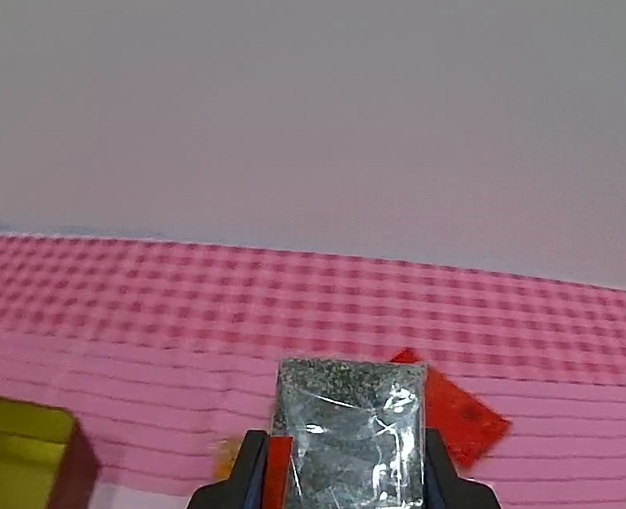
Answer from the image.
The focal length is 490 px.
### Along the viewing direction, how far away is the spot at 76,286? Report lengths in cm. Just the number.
47.1

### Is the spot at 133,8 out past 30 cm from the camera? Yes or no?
yes

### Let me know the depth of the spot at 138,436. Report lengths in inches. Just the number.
12.8

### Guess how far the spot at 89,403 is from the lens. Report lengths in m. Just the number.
0.348

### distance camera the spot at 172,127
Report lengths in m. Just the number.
0.470

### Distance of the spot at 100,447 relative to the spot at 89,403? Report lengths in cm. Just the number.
4.7

